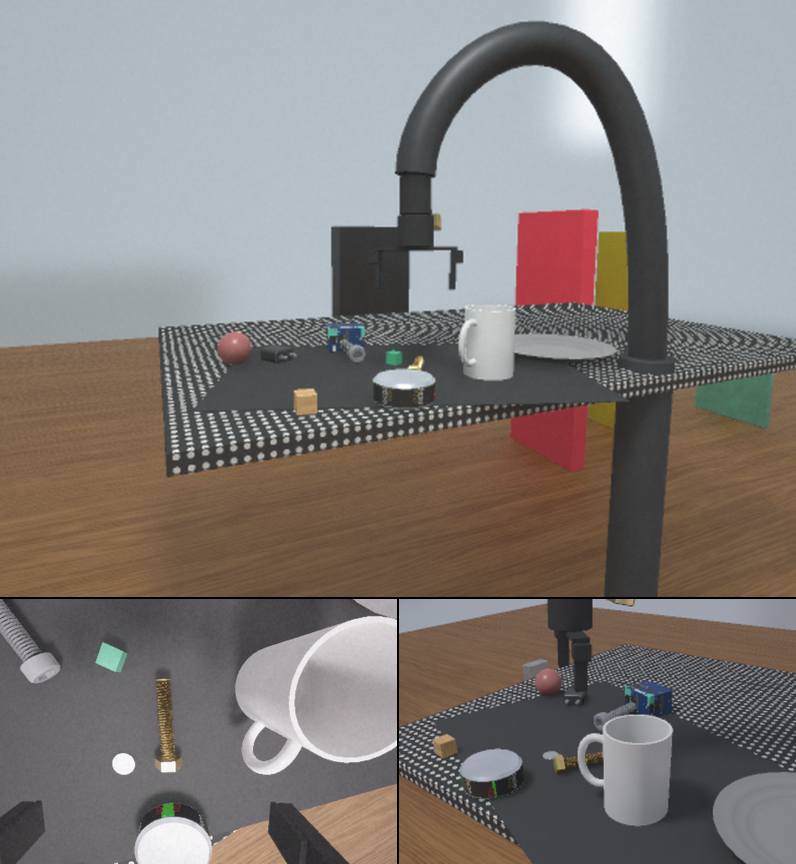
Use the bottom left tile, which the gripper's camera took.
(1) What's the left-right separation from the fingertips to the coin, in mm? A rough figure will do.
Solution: left 50
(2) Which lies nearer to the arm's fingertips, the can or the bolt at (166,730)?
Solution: bolt
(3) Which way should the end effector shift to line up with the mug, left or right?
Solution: right
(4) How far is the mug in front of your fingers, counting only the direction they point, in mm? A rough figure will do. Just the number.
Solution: 111
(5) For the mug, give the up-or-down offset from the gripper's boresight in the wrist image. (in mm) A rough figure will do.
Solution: up 54
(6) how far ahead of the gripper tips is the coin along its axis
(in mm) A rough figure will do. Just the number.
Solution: 140
